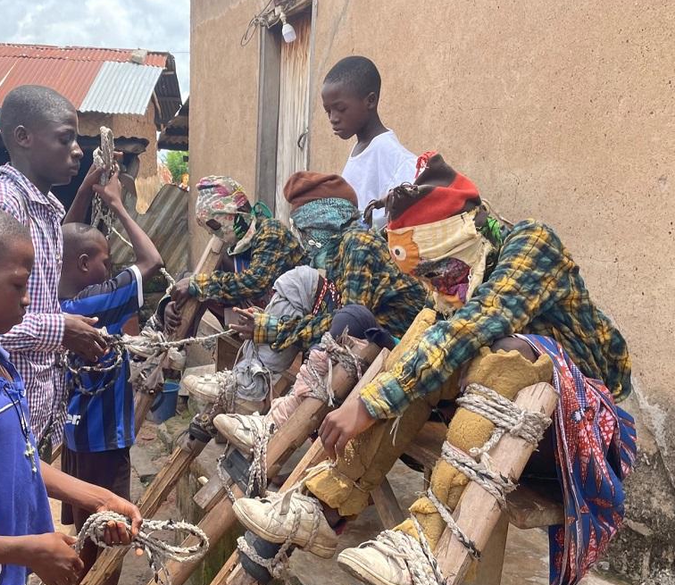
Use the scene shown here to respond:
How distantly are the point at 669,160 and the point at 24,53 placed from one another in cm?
1246

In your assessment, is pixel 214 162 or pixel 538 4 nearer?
pixel 538 4

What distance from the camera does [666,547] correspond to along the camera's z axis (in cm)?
270

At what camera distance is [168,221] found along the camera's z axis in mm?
8560

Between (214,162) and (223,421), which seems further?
(214,162)

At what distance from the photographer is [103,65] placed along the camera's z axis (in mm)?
11788

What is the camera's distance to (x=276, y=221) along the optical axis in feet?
11.0

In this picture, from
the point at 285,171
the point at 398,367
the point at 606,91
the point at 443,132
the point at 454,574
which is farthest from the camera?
the point at 285,171

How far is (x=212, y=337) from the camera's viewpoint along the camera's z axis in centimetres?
341

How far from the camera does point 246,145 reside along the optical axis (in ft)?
22.2

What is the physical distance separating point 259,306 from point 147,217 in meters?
5.57

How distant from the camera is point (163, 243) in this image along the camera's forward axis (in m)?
8.53

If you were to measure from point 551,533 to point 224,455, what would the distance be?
1102 mm

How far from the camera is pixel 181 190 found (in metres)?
8.71

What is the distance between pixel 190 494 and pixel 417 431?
82.7 inches

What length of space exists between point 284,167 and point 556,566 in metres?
4.67

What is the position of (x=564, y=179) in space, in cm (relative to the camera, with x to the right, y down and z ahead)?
(92, -46, 317)

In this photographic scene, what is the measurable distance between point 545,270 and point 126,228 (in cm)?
184

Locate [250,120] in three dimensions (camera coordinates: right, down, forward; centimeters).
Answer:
(-77, -150, 666)

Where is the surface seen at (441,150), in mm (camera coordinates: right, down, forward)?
(538, -737, 4033)

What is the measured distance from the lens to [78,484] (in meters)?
1.85

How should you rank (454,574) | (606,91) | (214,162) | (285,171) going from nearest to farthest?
1. (454,574)
2. (606,91)
3. (285,171)
4. (214,162)

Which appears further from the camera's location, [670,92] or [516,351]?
[670,92]
